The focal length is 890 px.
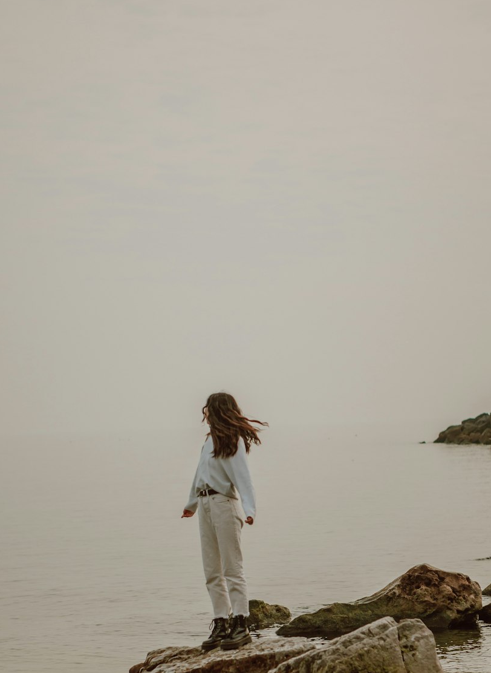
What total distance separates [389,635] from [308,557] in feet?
61.3

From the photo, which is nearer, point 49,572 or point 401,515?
point 49,572

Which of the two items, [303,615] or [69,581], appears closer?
[303,615]

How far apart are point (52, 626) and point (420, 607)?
25.4ft

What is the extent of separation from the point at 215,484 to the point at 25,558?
22.2m

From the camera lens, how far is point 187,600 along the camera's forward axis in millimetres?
19862

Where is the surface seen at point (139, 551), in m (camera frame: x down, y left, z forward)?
(7.23, 3.56, 29.99)

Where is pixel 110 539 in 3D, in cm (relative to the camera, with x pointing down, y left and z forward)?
(767, 509, 3361)

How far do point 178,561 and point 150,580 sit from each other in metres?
3.70

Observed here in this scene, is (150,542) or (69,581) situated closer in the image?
(69,581)

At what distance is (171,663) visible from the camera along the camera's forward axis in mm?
9040

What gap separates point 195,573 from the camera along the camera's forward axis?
24.0m

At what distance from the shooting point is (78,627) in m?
17.5

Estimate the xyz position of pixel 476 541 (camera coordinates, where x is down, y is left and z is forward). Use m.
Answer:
(6.52, -7.36, 28.49)

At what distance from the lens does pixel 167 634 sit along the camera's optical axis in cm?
1628

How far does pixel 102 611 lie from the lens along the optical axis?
1901 cm

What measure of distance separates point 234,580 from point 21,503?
45708 millimetres

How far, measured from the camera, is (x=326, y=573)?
74.4 ft

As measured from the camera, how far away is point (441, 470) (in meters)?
64.7

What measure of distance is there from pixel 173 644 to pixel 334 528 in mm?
19509

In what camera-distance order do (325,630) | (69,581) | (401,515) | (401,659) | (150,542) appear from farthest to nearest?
(401,515), (150,542), (69,581), (325,630), (401,659)

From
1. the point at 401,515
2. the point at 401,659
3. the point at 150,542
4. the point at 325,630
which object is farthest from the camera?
the point at 401,515

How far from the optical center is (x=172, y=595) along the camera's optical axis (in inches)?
815
